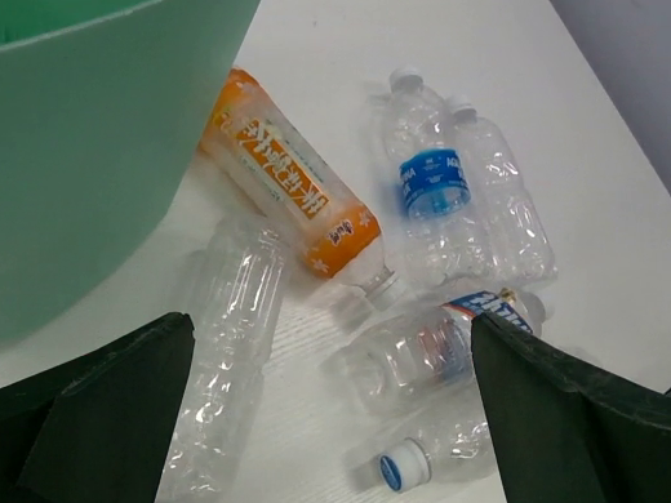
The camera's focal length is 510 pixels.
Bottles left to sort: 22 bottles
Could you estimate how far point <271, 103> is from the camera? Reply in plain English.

Relative to the camera, point <271, 103> sits at a depth of 39 cm.

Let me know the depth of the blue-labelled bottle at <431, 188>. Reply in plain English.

In this image, the depth of the blue-labelled bottle at <431, 188> is roughly 44 cm.

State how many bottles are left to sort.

22 bottles

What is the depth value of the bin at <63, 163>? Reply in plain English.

As far as I can tell, the bin at <63, 163> is 16 cm from the camera.

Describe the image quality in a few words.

Slightly soft and grainy

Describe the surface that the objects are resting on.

The objects are resting on a plain white surface.

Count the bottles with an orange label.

One

